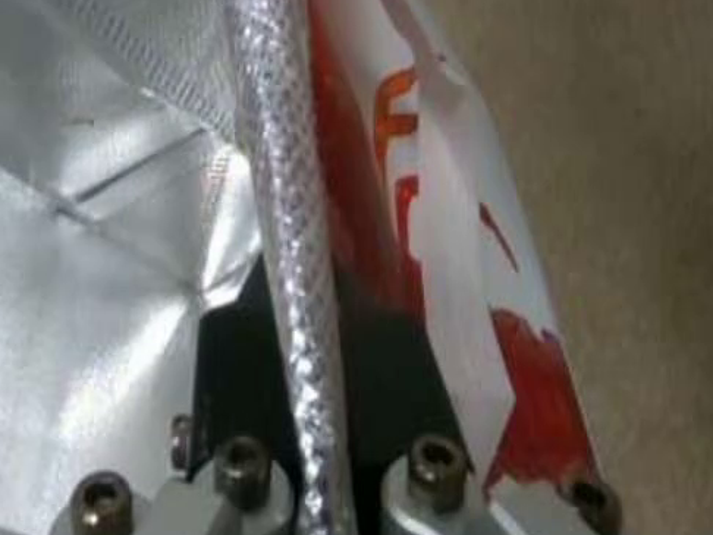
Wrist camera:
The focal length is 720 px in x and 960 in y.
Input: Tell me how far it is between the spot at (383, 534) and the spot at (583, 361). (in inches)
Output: roughly 22.7 inches
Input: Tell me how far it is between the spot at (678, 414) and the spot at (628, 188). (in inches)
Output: roughly 7.1 inches
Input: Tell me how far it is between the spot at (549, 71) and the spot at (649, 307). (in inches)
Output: roughly 9.4 inches
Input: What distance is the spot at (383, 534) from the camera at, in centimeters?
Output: roughly 9.9 centimeters
